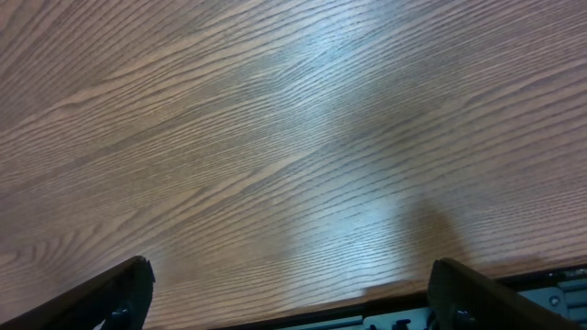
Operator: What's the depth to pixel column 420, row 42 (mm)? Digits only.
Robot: 275
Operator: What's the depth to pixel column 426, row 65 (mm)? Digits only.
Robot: 280
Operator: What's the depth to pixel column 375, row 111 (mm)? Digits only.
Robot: 301
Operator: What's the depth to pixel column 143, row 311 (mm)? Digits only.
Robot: 91
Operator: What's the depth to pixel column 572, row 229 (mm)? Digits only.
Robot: 296
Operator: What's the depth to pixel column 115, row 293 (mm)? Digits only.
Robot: 75
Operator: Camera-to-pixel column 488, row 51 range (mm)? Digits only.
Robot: 266
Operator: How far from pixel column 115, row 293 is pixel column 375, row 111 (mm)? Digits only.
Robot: 274
